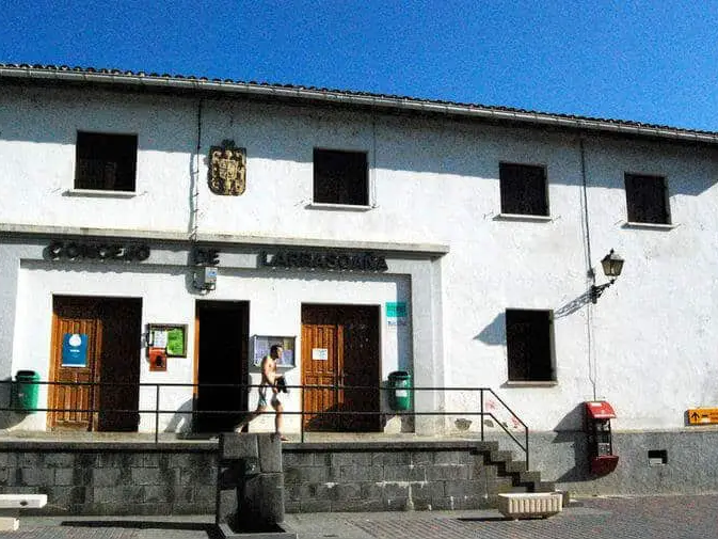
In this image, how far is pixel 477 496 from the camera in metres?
12.2

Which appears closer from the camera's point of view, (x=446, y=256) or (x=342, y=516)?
(x=342, y=516)

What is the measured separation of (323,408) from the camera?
13903mm

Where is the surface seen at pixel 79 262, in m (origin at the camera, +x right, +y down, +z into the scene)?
(-4.59, -0.12, 13.14)

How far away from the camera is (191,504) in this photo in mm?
11263

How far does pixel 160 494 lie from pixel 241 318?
146 inches

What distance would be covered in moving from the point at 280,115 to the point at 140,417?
5.74m

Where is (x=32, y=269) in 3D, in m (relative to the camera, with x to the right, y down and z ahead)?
(-5.30, 0.00, 12.99)

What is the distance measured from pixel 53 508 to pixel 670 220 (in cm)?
1246

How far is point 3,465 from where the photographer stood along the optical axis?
1095 centimetres

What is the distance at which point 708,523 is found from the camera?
11356 mm

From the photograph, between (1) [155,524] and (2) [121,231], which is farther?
(2) [121,231]

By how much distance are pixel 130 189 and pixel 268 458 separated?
236 inches

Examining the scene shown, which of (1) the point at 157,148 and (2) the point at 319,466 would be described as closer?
(2) the point at 319,466

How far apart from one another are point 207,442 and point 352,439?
8.25 feet

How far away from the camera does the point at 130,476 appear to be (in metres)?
11.1

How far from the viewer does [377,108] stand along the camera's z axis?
14.7 m

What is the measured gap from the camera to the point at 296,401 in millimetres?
13602

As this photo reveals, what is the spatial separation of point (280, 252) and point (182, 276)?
5.53ft

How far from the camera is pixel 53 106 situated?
533 inches

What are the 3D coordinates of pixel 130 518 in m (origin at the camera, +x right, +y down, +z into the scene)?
(-3.10, 3.38, 10.91)
